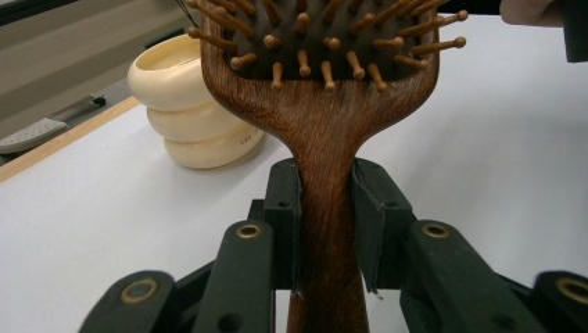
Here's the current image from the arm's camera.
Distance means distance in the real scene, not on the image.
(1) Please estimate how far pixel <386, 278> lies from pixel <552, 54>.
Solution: ~39.4 cm
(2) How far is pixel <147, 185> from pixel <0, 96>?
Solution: ~123.4 cm
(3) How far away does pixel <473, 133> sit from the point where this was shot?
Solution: ~26.2 cm
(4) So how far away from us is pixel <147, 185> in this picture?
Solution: ~29.1 cm
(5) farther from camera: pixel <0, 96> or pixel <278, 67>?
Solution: pixel <0, 96>
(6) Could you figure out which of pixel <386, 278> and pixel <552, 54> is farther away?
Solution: pixel <552, 54>
